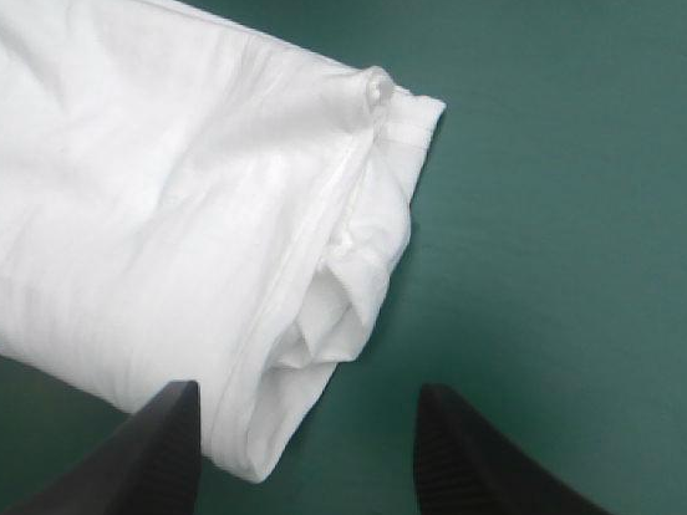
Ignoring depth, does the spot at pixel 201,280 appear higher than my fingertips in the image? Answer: Yes.
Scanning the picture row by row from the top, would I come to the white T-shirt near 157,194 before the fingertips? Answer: Yes.
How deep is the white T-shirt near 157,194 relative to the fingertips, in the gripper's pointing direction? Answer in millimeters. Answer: Approximately 137 mm.
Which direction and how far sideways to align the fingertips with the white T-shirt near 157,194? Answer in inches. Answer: About 2.3 in to the left, I think.
